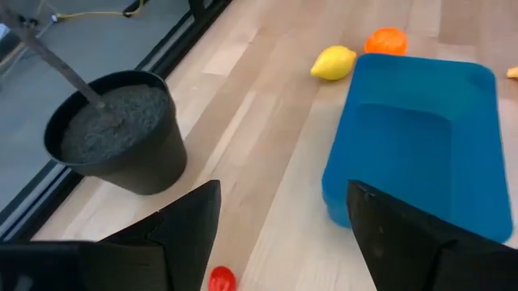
How far does the hand need to go straight ahead to be even with the dark pot at (121, 128)? No need to be exact.
15 cm.
For a straight-on approach to the small red fruit at (221, 278), what lateral and vertical repositioning does the gripper need first? No need to be exact.
Left 4 cm and down 12 cm.
would 10 cm of forward travel leave the gripper short of the small red fruit at (221, 278)
No.
